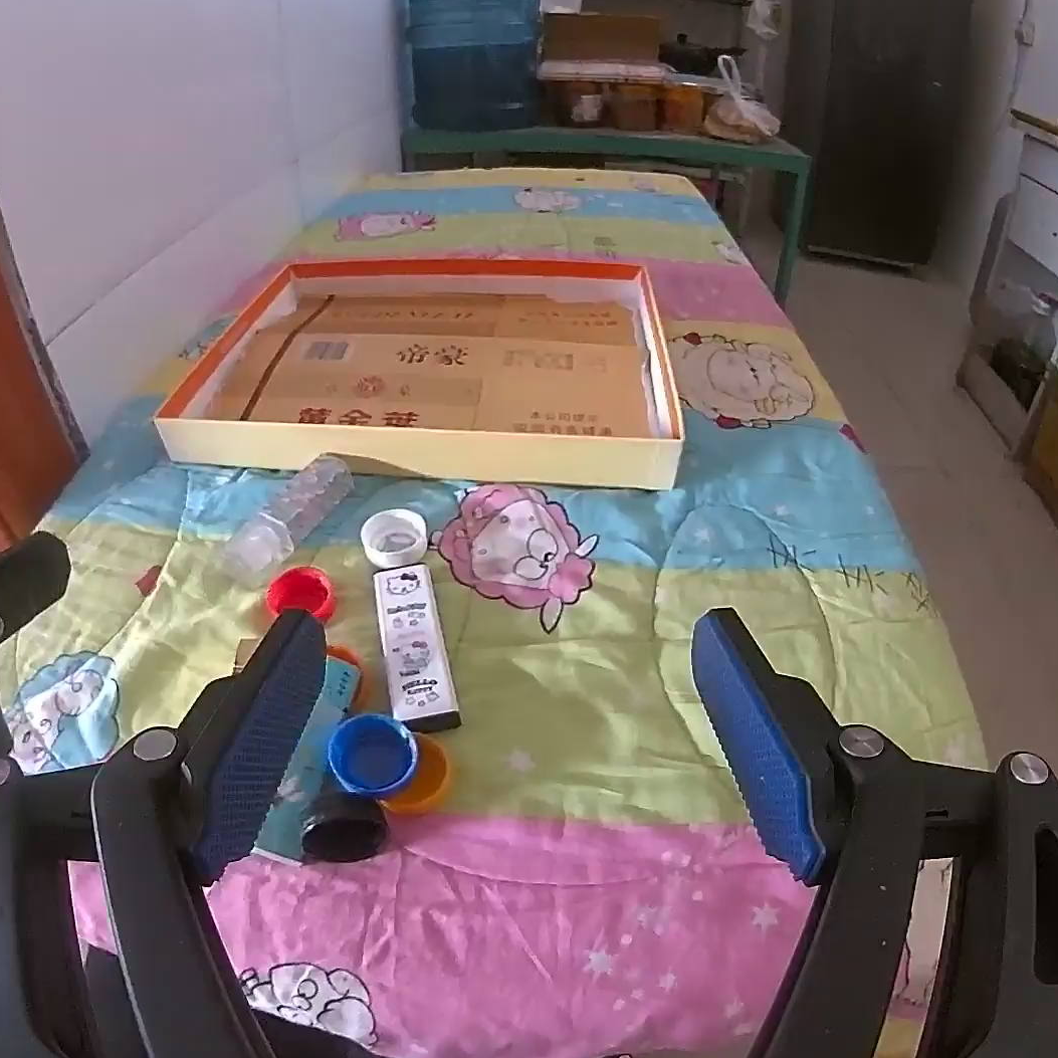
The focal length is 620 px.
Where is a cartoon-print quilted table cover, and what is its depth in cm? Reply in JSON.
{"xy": [725, 569], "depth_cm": 28.1}
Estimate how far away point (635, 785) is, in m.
0.200
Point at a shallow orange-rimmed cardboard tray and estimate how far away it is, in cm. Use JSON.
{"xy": [415, 454], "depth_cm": 32.0}
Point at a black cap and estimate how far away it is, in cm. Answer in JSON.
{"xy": [345, 833], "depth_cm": 17.0}
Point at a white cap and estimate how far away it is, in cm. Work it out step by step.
Pixel: (394, 536)
Endpoints: (361, 545), (427, 531)
Span in the image = sqrt((427 - 361)^2 + (545 - 531)^2) = 67 px
True span ≈ 3.2 cm
Distance = focal length * true span / span in the image = 620 * 3.2 / 67 = 29.6 cm
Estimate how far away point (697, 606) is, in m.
0.264
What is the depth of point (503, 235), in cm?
62.8
